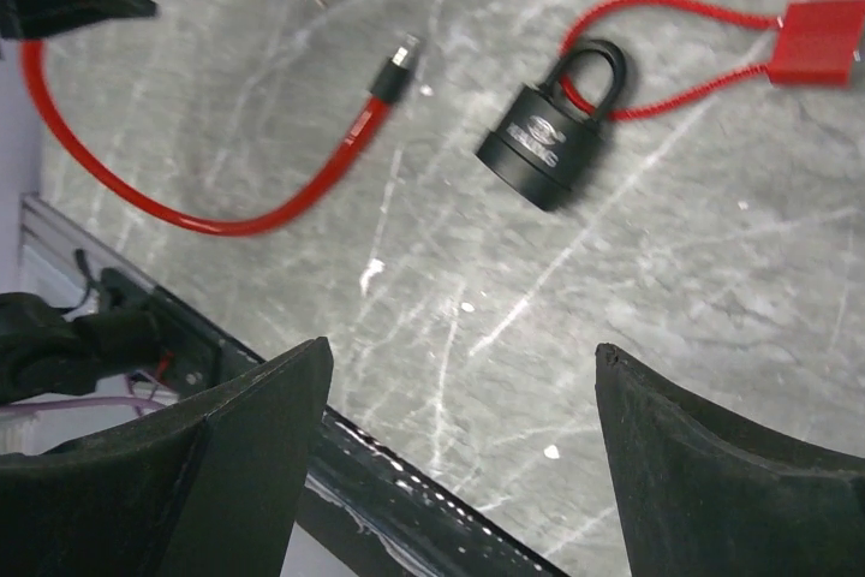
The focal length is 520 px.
(1) Jaw opening for the small black padlock, in inches? Digits only.
Solution: 2.1
(2) How much length does the small black padlock have, in inches? Digits only.
Solution: 3.5
